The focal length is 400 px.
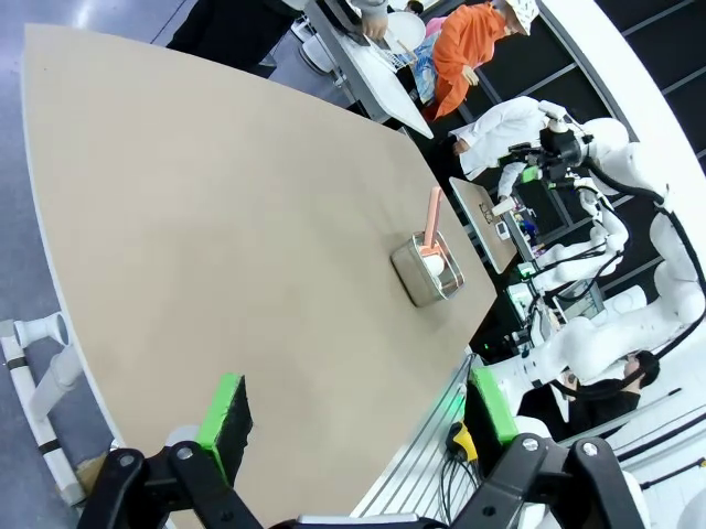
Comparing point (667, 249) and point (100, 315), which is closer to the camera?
point (100, 315)

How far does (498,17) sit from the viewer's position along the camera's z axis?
169.0 centimetres

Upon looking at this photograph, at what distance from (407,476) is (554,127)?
2.435ft

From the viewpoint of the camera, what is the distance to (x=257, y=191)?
1.536ft

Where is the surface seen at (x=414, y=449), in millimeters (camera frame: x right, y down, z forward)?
(124, 356, 739)

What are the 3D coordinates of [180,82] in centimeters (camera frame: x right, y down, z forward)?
(-21.7, -23.9, 43.6)

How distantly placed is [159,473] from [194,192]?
1.105ft

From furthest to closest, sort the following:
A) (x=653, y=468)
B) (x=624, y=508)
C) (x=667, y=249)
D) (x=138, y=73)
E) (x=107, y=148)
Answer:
(x=653, y=468) > (x=667, y=249) > (x=138, y=73) > (x=107, y=148) > (x=624, y=508)

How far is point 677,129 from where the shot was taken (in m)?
3.063

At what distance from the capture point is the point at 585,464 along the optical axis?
8.6cm

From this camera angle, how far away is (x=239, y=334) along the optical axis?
0.348m

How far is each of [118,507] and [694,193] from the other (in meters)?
4.893

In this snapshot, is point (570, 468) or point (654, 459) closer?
point (570, 468)

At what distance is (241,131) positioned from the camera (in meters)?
0.497

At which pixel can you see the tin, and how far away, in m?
(414, 280), 0.656 m

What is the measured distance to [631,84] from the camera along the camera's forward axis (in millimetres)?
3225

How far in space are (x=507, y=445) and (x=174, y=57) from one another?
0.556 meters

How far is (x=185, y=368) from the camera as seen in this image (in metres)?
0.287

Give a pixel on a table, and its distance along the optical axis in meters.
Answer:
(221, 220), 0.396 meters
